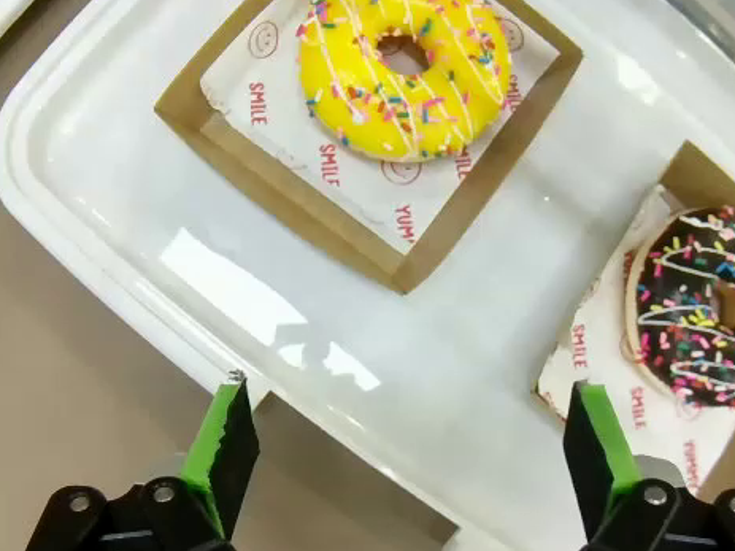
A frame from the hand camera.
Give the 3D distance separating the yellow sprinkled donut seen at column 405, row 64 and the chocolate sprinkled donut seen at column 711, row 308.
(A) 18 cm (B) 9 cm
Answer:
(A) 18 cm
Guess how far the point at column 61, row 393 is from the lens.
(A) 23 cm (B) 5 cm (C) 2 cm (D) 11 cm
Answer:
(A) 23 cm
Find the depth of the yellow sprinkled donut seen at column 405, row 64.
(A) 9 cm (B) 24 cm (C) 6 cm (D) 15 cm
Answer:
(B) 24 cm
